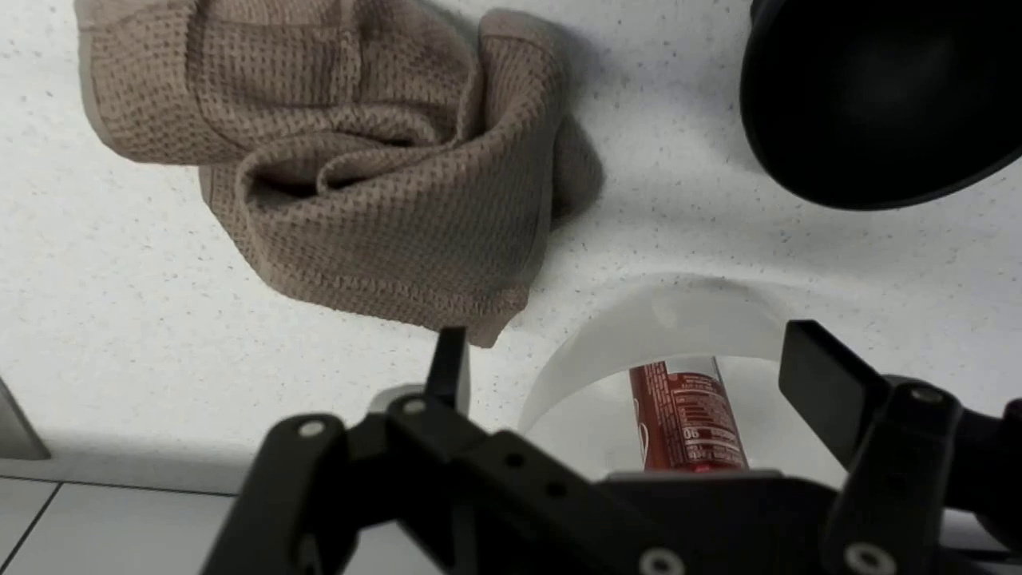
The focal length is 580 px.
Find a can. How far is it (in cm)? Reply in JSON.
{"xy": [688, 420], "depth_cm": 32.5}
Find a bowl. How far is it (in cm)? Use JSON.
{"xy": [678, 320], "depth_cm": 30.2}
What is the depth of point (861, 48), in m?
0.251
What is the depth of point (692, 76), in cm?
27.0
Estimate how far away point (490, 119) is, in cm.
23.3
